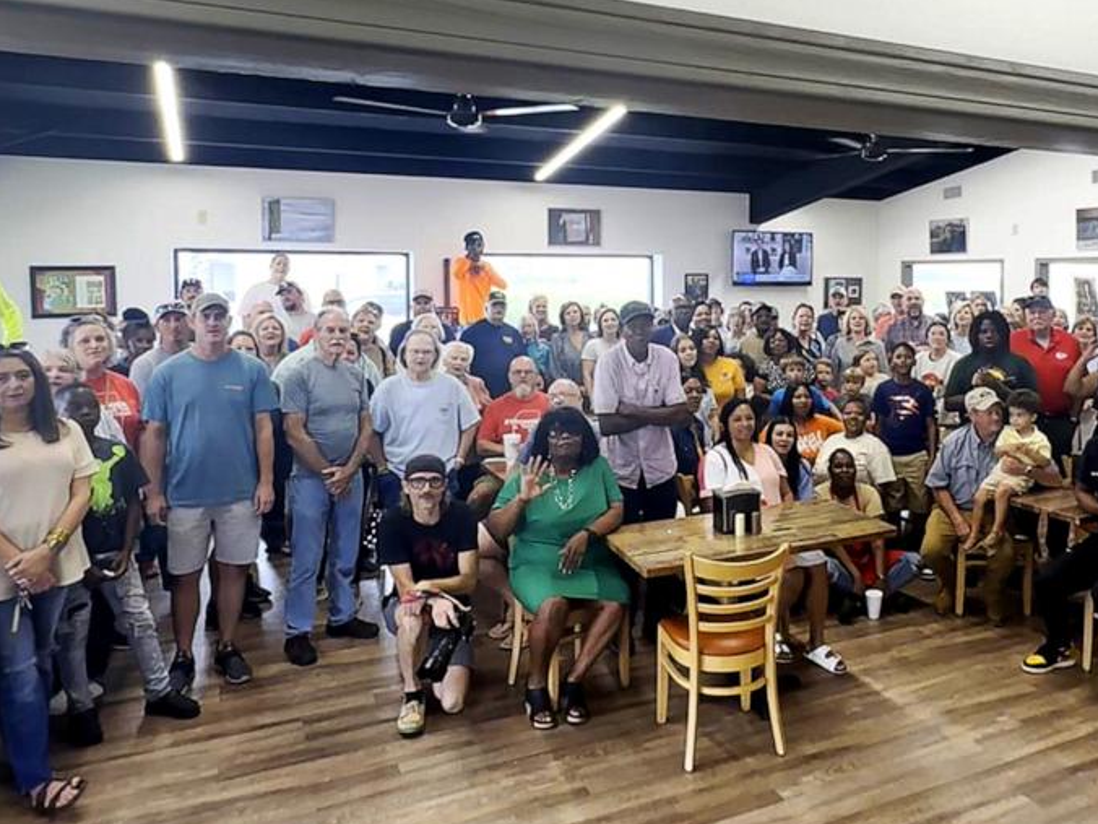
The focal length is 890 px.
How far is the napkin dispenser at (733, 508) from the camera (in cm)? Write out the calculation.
Edges: (739, 482), (739, 535)
Actual span ≈ 21.4 cm
Span in pixels = 535 - 482 = 53 px
Depth = focal length * actual span / span in pixels = 890 * 21.4 / 53 = 359.4 cm
